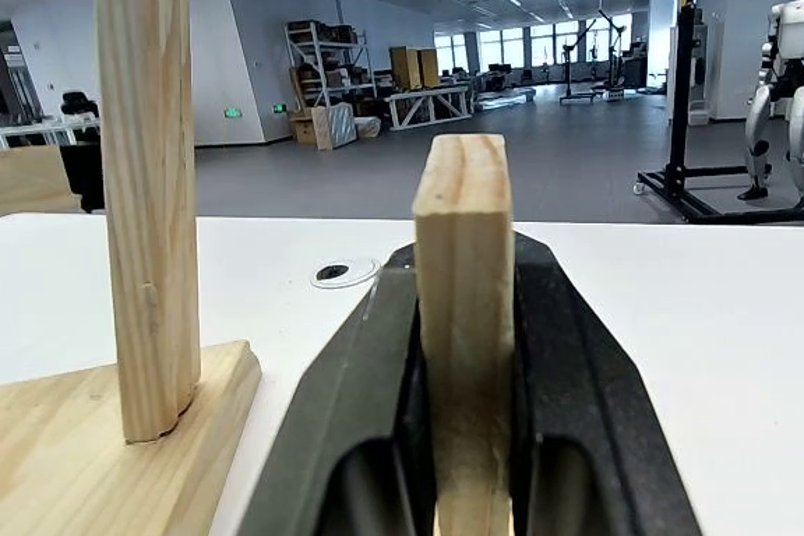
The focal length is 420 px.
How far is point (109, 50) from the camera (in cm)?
13.4
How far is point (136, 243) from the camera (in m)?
0.145
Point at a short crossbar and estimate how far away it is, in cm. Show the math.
Location: (464, 288)
Endpoints: (420, 335), (512, 335)
Size in pixels = 512 - 420 = 92 px
Physical size ≈ 1.3 cm
Distance from the camera = focal length × physical size / size in pixels = 420 × 1.3 / 92 = 5.9 cm
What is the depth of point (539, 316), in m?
0.064
